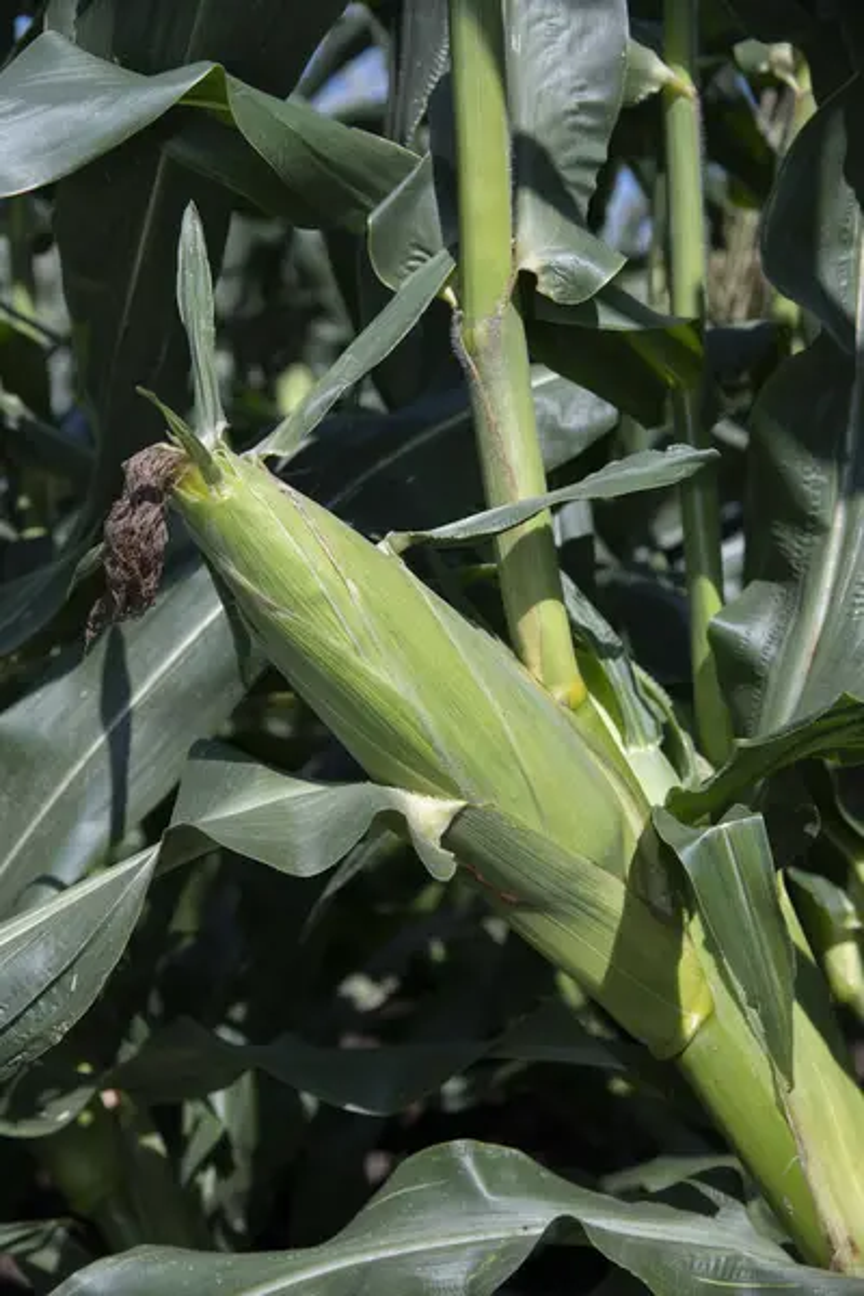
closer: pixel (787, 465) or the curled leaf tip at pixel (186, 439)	the curled leaf tip at pixel (186, 439)
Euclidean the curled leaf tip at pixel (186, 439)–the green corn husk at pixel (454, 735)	13.4 cm
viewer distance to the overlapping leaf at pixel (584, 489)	81.2 cm
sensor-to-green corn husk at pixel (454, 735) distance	77.0 cm
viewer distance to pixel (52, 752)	93.6 cm
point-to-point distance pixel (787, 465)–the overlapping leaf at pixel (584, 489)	14.0 cm
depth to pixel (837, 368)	92.0 cm
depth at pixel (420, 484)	103.2 cm
